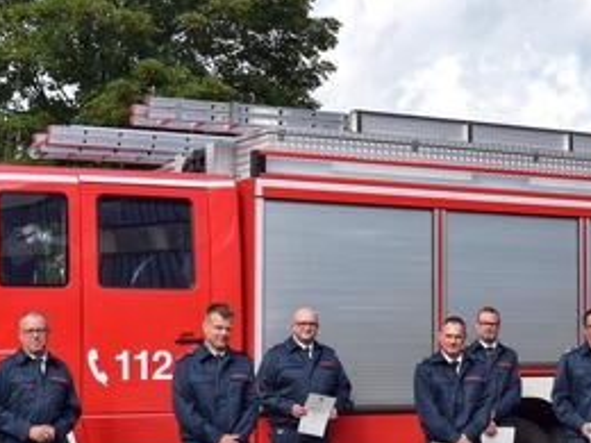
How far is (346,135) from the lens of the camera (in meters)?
9.99

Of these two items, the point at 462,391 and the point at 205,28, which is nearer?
the point at 462,391

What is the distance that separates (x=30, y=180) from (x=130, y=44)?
50.3 feet

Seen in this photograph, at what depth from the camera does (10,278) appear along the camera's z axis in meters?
8.85

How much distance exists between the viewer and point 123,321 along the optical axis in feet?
29.7

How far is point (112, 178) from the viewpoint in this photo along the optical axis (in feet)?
30.0

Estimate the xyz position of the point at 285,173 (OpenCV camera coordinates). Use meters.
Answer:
(-0.07, -0.32, 9.56)

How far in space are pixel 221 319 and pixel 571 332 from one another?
3.48 meters

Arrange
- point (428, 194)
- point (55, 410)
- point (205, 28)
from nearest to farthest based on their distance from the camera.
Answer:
1. point (55, 410)
2. point (428, 194)
3. point (205, 28)

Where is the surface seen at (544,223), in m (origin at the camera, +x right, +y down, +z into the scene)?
(1.91, 0.02, 10.61)

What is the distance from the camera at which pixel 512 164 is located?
1073 centimetres

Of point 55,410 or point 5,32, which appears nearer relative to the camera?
point 55,410

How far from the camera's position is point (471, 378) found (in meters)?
8.73

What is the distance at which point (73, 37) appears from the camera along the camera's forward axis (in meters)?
23.9

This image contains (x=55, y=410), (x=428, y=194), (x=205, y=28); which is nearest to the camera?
(x=55, y=410)

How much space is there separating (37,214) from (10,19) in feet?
52.4

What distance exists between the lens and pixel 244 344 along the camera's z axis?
30.8 feet

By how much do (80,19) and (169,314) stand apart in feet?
49.1

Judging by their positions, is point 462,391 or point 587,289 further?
point 587,289

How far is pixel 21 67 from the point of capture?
80.2 ft

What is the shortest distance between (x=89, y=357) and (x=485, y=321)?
8.42ft

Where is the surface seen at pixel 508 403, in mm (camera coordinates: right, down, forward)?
(1371, 1173, 8894)

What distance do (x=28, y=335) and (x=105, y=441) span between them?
1190mm
